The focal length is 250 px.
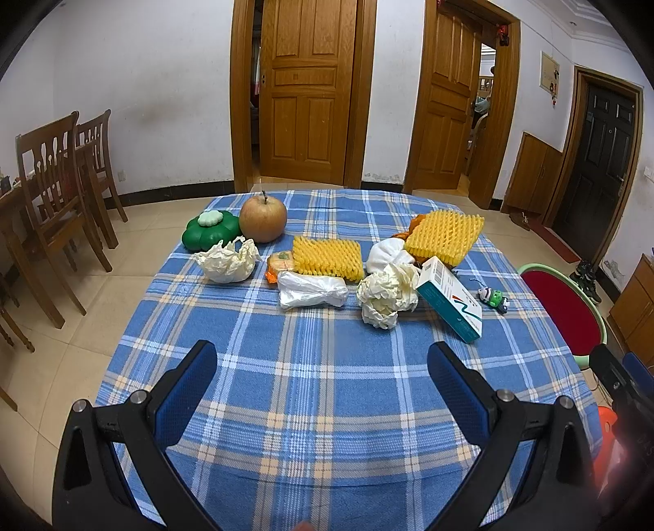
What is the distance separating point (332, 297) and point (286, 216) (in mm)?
149

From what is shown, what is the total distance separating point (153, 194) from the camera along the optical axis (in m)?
1.737

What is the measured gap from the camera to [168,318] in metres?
0.227

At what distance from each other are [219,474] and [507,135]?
2.588 meters

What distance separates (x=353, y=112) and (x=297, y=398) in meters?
1.906

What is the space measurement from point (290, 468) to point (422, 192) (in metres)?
2.373

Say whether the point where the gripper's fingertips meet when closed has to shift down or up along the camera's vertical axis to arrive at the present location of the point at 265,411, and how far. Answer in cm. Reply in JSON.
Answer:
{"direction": "down", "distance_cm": 7.4}

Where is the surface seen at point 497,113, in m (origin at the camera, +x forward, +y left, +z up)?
(1.509, -1.552, 1.403)

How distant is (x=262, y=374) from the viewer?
19.4cm

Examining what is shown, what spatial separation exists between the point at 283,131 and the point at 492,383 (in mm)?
2199

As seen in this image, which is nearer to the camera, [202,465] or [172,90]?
[202,465]

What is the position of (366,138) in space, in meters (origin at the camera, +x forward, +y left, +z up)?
(1.637, -0.312, 0.959)

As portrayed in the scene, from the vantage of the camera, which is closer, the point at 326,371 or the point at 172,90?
the point at 326,371

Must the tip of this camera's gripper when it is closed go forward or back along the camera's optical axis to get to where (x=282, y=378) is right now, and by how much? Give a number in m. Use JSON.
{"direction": "forward", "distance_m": 0.062}

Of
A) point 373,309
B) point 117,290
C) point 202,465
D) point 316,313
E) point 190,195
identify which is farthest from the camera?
point 190,195

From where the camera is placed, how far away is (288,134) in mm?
1904

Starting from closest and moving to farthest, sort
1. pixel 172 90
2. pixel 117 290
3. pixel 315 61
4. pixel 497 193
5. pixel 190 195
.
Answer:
pixel 117 290, pixel 172 90, pixel 315 61, pixel 190 195, pixel 497 193

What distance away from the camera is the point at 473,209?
6.499 feet

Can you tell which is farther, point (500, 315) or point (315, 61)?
point (315, 61)

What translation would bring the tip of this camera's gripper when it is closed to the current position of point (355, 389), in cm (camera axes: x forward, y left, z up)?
(5.7, -2.6, -6.3)

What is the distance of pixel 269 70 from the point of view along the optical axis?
1.556 m

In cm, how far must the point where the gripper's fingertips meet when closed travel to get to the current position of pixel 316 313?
12.2

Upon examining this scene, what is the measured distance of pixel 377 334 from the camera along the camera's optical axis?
0.234 metres

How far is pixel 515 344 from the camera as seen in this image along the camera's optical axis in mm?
221

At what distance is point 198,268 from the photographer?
11.62 inches

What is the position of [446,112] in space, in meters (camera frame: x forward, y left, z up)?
(1.747, -1.110, 1.433)

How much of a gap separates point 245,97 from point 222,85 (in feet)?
0.698
